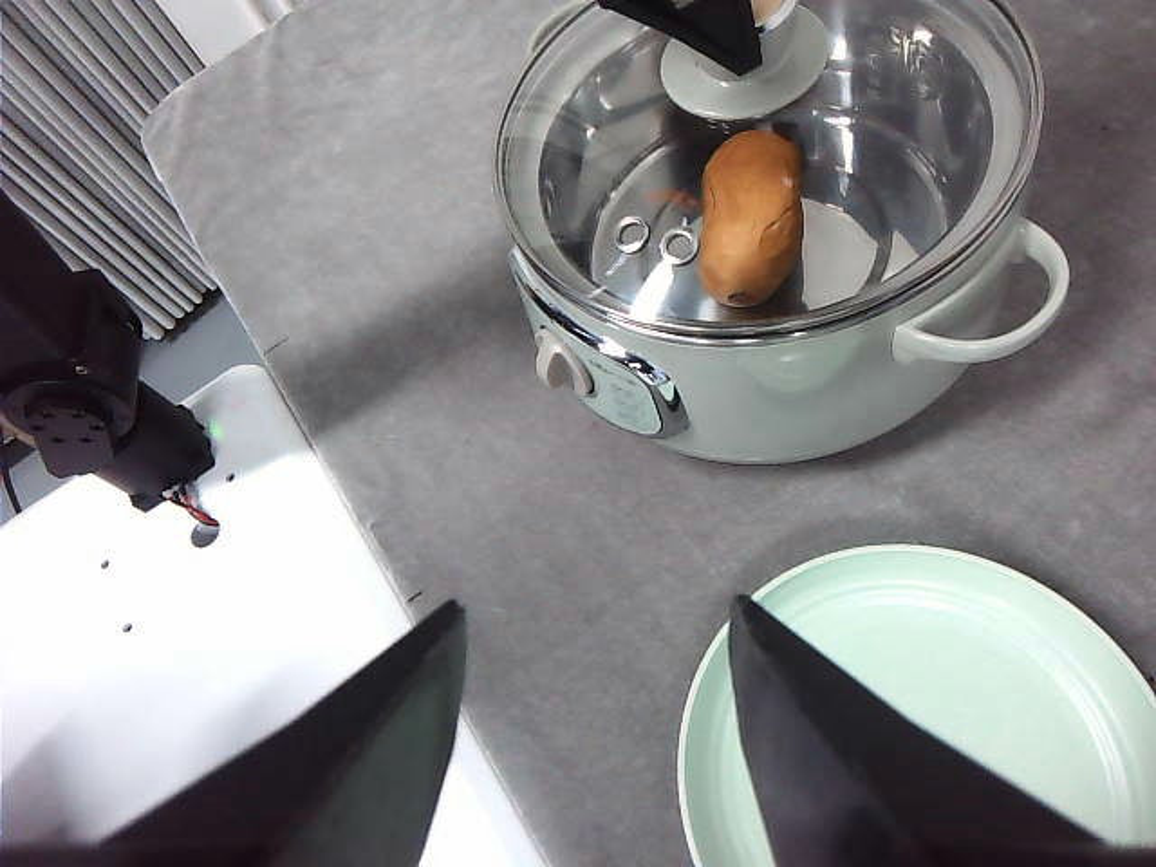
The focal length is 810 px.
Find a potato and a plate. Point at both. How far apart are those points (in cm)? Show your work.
Potato: pixel (752, 179), depth ≈ 40.1 cm
Plate: pixel (994, 663), depth ≈ 36.9 cm
Gap across the image ≈ 25.0 cm
Depth gap = 40.1 - 36.9 = 3.2 cm
Straight-line distance = √(gap across the image² + depth gap²) = √(25.0² + 3.2²) = 25.2 cm
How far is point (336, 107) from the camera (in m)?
0.668
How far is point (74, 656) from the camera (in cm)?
49.1
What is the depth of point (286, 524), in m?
0.500
